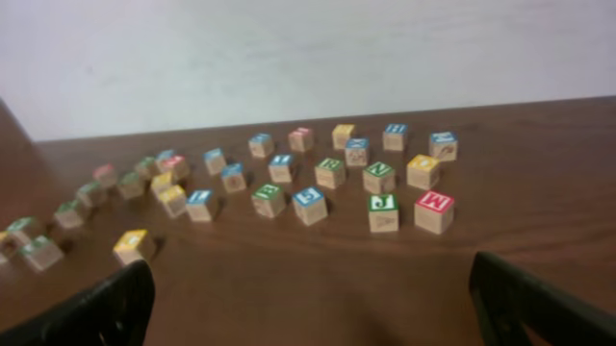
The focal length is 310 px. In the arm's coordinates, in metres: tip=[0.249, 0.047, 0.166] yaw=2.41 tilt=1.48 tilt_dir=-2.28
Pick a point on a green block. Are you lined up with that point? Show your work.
Green block: pixel (381, 202)
Going straight down, the gripper lands: below the image
Gap right in the image: about 0.056 m
Gap up in the image: about 0.213 m
Image right, in the arm's axes = (cos(yaw), sin(yaw)) = (cos(2.41), sin(2.41)) = (-0.744, 0.668)
Image up, in the arm's axes = (-sin(yaw), cos(yaw)) = (-0.668, -0.744)
Move = gap right * image right + gap up * image up = 0.056 * (-0.744, 0.668) + 0.213 * (-0.668, -0.744) = (-0.184, -0.121) m
Target = tip + move = (0.249, 0.047) + (-0.184, -0.121) = (0.065, -0.074) m
Distance to move = sqrt((-0.184)^2 + (-0.121)^2) = 0.220 m
Lined up (within 0.02 m)? 0.220 >= 0.02, so no
